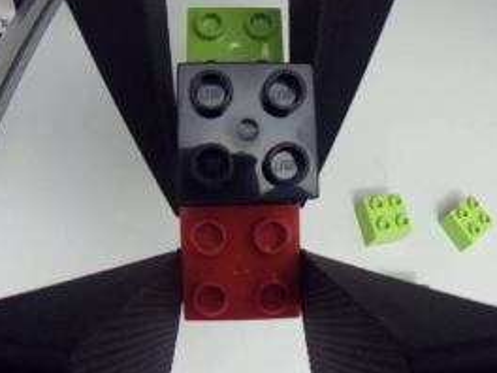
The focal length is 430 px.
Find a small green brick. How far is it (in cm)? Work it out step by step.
Pixel: (383, 217)
Edges: (377, 196), (388, 242)
Size in pixels = √((388 - 377)² + (242 - 196)²) = 47 px
True size ≈ 3.4 cm
Depth = focal length · true size / size in pixels = 430 · 3.4 / 47 = 31.1 cm
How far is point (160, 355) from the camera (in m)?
0.08
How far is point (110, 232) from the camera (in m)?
0.28
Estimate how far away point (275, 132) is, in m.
0.10
